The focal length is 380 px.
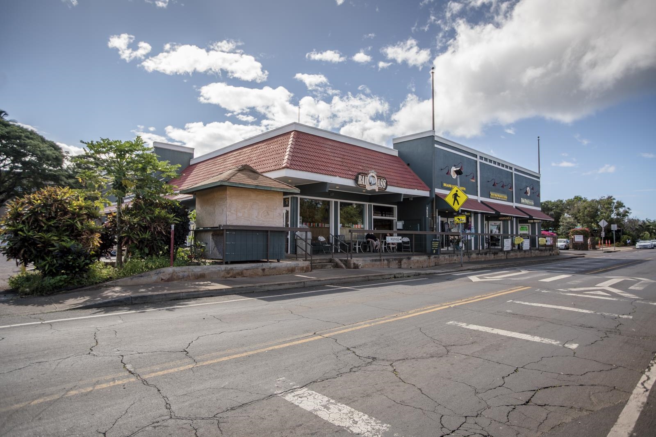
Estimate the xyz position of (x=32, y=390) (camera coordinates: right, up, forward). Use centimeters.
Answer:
(-301, -176, 383)

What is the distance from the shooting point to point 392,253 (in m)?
20.0

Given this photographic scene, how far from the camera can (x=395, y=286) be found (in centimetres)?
1202

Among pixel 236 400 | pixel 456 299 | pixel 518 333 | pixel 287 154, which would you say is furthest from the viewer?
pixel 287 154

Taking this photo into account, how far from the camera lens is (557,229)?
69.4 meters

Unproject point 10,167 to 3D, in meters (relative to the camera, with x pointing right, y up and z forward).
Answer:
(-25.92, 4.18, 30.62)

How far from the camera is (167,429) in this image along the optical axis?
3135mm

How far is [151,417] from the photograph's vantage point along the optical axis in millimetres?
3322

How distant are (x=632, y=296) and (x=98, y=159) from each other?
53.4 ft

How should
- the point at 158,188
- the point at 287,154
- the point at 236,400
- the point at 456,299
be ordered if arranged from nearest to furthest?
the point at 236,400
the point at 456,299
the point at 158,188
the point at 287,154

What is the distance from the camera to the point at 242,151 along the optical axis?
72.5 feet

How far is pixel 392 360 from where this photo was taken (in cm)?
489

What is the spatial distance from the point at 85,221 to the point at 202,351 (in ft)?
26.7

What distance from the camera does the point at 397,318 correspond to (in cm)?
718

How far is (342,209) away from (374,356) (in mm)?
17701

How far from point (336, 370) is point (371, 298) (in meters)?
5.20

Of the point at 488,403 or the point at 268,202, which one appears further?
the point at 268,202

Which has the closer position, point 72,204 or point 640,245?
point 72,204

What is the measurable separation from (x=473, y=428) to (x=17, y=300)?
10.2 metres

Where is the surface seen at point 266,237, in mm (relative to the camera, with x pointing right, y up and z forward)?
(-2331, -713, 14195)

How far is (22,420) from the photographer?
10.7 feet

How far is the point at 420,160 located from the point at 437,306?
18304 millimetres

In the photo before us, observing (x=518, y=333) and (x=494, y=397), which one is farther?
(x=518, y=333)
